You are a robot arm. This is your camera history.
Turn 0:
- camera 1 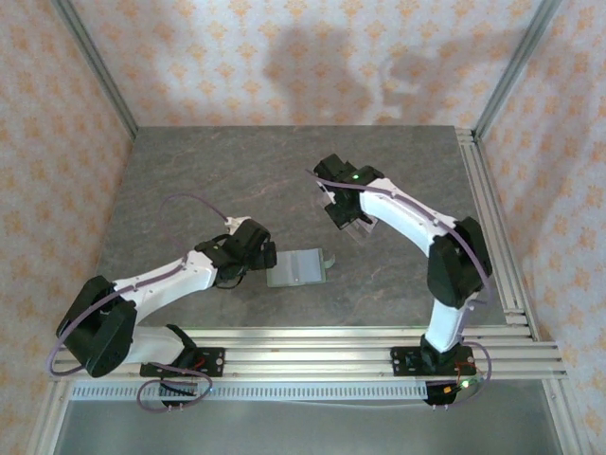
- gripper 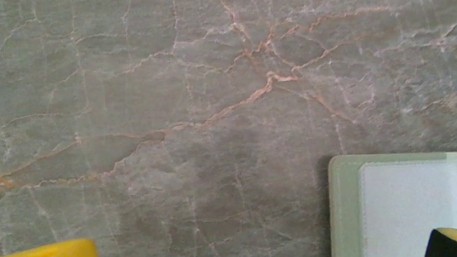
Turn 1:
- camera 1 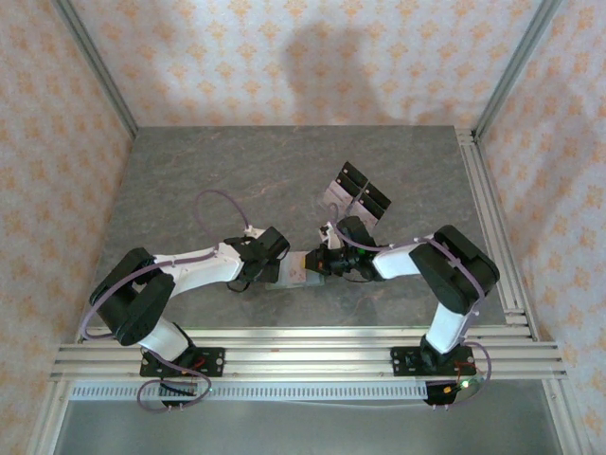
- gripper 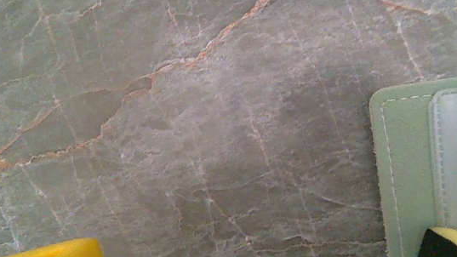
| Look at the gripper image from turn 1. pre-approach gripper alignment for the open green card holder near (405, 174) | right 4.1 cm, up 1.7 cm |
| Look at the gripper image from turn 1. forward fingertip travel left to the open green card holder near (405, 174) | 1.1 cm |
